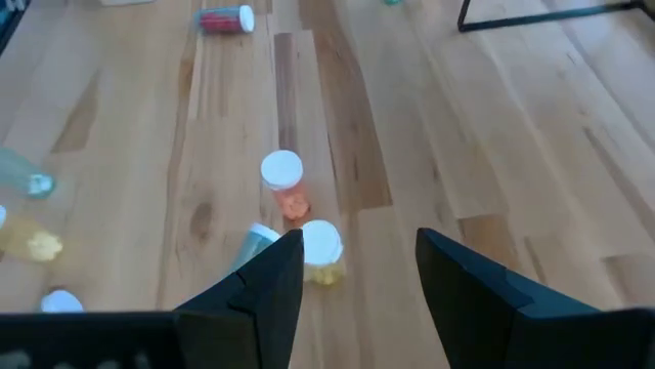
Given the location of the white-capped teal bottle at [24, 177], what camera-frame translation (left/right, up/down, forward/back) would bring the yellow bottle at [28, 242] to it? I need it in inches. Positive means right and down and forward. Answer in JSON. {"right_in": -1.2, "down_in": -2.0, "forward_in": 1.1}
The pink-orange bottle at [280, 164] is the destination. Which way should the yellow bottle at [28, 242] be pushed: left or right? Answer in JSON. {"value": "right"}
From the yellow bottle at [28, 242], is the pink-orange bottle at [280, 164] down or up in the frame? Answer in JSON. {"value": "up"}
